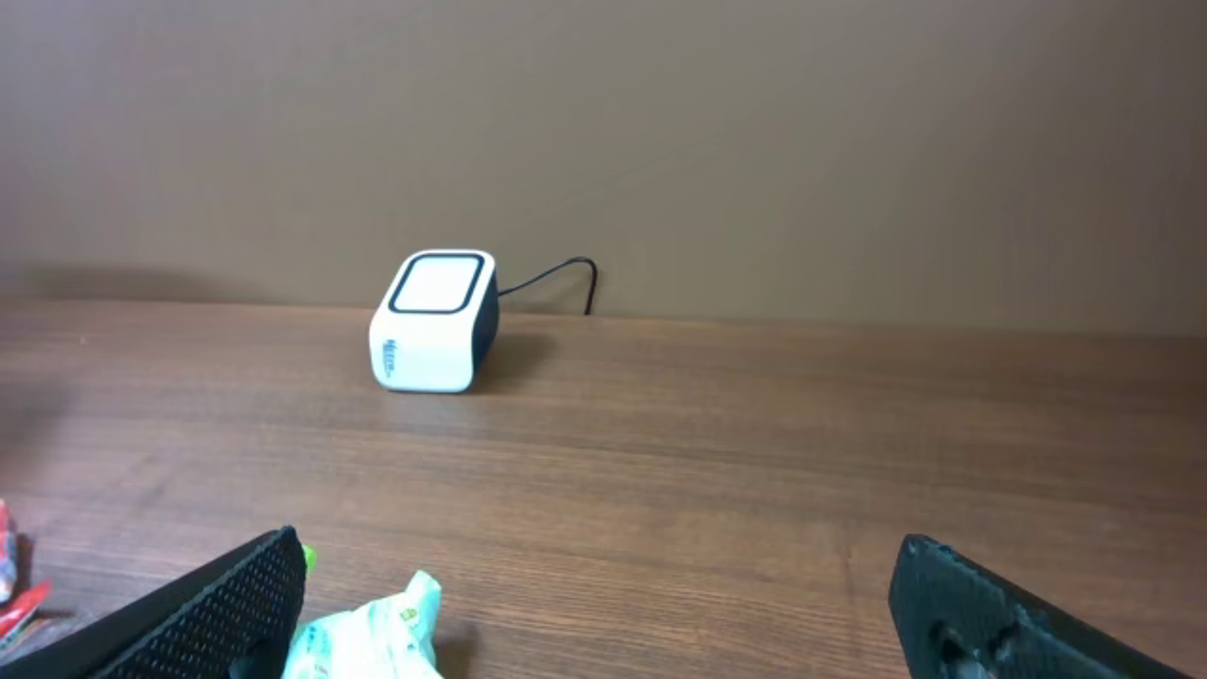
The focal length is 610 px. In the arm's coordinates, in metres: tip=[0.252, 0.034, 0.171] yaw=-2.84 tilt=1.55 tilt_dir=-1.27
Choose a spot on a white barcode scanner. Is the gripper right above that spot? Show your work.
White barcode scanner: at (434, 327)
Going straight down, the gripper lands: below the image
Gap right in the image ≈ -0.139 m
Gap up in the image ≈ 0.376 m
Image right, in the arm's axes = (cos(yaw), sin(yaw)) = (cos(-2.84), sin(-2.84)) = (-0.955, -0.297)
Image up, in the arm's axes = (-sin(yaw), cos(yaw)) = (0.297, -0.955)
Move = gap right · image right + gap up · image up = -0.139 · (-0.955, -0.297) + 0.376 · (0.297, -0.955) = (0.244, -0.318) m
New position = tip + move = (0.252, 0.034) + (0.244, -0.318) = (0.496, -0.284) m
Distance to move = √(0.244² + (-0.318)²) = 0.401 m
Lined up (within 0.02 m)? 0.401 ≥ 0.02, so no
